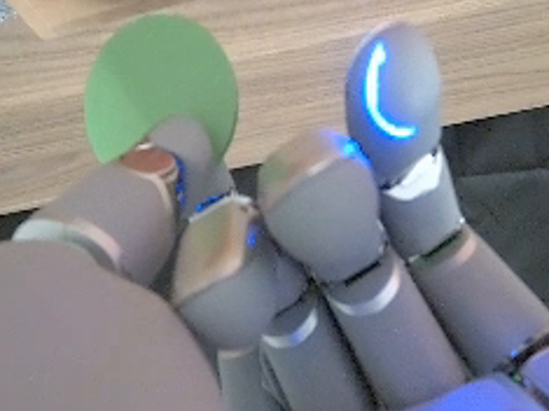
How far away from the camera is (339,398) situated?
0.096 m

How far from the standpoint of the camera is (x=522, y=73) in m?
0.479

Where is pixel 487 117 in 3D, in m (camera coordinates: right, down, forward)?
(0.224, -0.080, 0.566)

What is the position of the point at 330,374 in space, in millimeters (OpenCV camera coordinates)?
(11, 30, 97)

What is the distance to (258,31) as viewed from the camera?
0.365 m

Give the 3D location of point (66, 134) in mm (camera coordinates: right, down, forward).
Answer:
(-166, -49, 428)

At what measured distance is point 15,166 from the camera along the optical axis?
459 mm

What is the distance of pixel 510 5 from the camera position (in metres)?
0.393

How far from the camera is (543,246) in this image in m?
0.523

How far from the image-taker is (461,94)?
0.494 metres

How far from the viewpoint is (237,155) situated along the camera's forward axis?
0.517m

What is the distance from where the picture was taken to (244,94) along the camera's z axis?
16.88 inches
